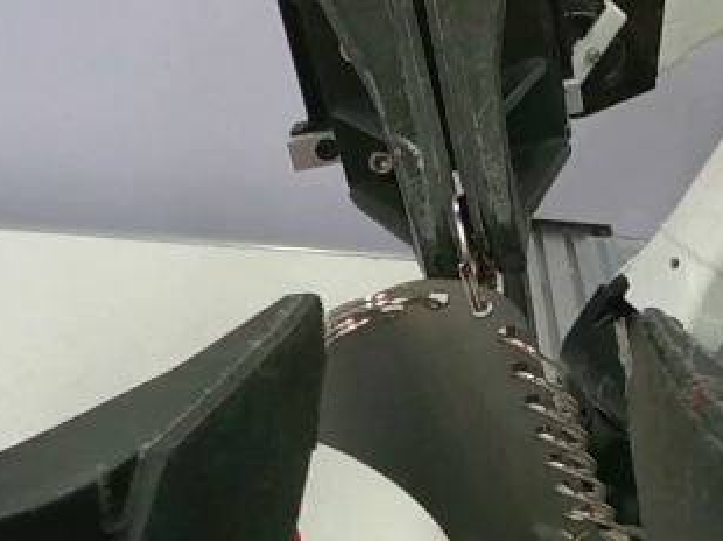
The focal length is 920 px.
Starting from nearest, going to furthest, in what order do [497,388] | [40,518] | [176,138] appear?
[40,518] → [497,388] → [176,138]

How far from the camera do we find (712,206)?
20.00 inches

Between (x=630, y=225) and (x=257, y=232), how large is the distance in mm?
360

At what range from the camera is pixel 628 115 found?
801 mm

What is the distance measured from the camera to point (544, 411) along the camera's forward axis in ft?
0.577

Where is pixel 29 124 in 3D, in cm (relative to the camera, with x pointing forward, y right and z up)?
(84.3, -28.6, 12.9)

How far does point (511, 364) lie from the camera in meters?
0.175

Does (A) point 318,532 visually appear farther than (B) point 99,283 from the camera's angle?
No

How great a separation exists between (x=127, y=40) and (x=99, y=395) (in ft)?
0.978

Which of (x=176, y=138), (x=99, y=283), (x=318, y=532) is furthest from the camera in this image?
(x=176, y=138)

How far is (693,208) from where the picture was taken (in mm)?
517

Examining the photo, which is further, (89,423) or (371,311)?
(371,311)

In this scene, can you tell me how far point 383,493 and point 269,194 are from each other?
1.133 ft

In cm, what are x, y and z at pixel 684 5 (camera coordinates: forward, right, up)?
(36.0, 13.3, 11.0)

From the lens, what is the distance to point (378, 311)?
0.177m

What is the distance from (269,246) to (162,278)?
3.88 inches

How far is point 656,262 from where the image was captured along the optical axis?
530 mm

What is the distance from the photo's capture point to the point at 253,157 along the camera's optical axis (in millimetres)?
848

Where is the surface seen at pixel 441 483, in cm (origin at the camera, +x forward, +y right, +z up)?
(18.5, 1.6, -4.2)

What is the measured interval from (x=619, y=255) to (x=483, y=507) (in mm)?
701

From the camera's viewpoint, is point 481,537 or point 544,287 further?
point 544,287

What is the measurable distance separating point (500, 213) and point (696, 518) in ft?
0.359

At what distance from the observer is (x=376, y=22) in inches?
7.70
